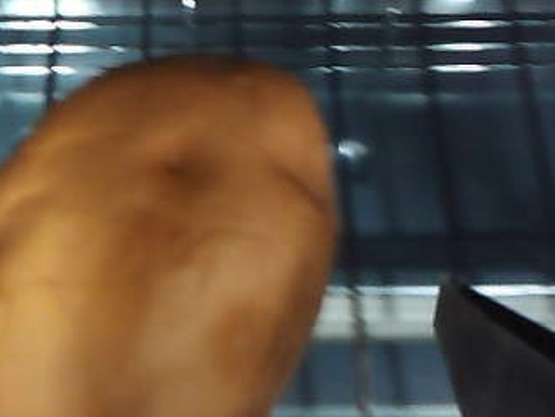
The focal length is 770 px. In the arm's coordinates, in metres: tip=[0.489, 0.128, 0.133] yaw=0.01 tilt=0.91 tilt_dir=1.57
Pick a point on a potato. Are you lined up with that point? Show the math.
Potato: pixel (142, 288)
Where the gripper would land, going straight down: (186, 295)
Offset right in the picture: about -0.006 m
Offset up in the picture: about -0.011 m
Picture right, in the arm's axes = (cos(yaw), sin(yaw)) = (cos(0.01), sin(0.01)) = (1.000, 0.010)
Picture up, in the arm's axes = (-sin(yaw), cos(yaw)) = (-0.010, 1.000)
Move = offset right * picture right + offset up * picture up = -0.006 * (1.000, 0.010) + (-0.011) * (-0.010, 1.000) = (-0.006, -0.011) m
Goal = tip + move = (0.489, 0.128) + (-0.006, -0.011) = (0.483, 0.117) m
Distance to move = sqrt((-0.006)^2 + (-0.011)^2) = 0.013 m
Lined up (within 0.02 m)? 0.013 < 0.02, so yes
